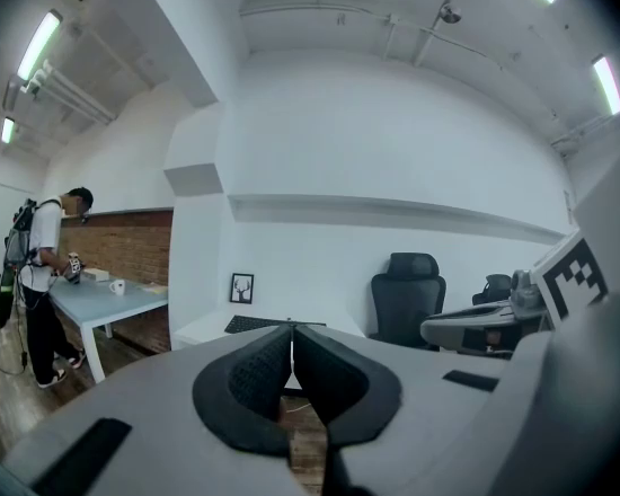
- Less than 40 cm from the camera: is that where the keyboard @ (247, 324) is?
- no
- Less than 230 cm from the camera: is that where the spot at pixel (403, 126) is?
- yes
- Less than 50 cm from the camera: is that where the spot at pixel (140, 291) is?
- no
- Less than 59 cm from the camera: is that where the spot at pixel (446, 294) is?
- no
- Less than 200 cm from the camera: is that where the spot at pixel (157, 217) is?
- yes
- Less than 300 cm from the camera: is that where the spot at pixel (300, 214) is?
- yes
